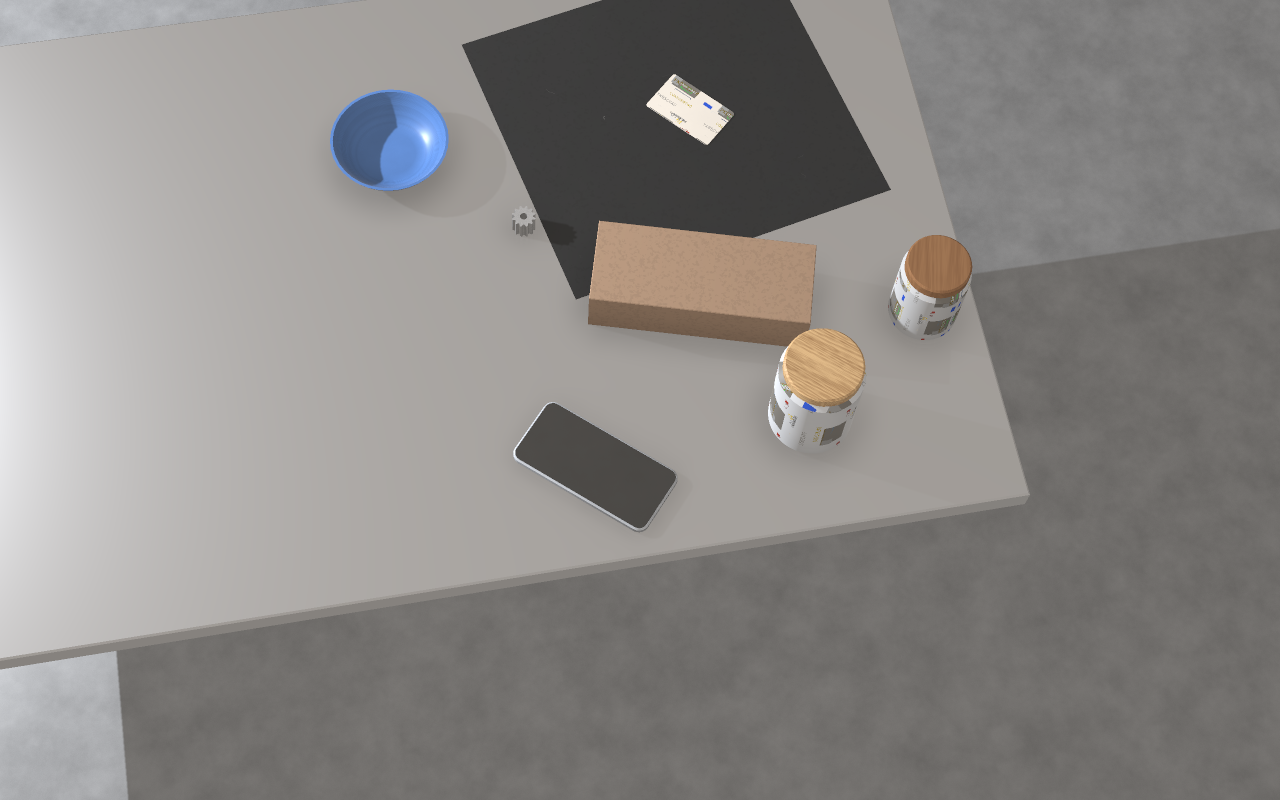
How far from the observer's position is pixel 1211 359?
2.81 metres

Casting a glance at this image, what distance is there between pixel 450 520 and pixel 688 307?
0.33 m

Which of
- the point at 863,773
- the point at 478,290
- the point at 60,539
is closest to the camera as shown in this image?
the point at 60,539

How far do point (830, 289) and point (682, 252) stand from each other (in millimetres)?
175

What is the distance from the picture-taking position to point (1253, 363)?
2811mm

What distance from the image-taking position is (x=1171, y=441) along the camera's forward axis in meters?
2.75

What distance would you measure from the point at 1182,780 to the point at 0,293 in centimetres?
157.2

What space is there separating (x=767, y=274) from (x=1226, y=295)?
1050 mm

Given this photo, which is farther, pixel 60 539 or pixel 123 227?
pixel 123 227

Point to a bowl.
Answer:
(389, 140)

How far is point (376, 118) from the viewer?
2.20m

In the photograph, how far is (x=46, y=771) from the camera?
2500 millimetres

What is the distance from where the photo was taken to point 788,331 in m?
2.08

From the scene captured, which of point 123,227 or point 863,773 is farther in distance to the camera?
point 863,773

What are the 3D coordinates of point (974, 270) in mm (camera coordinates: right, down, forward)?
(482, -187, 2855)

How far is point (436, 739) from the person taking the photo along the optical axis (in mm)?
2538

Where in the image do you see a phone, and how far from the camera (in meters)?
[595,466], 2.041 meters

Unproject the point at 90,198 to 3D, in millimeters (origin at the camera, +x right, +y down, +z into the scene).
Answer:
(-598, -219, 2156)

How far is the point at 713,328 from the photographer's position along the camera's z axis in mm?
2095
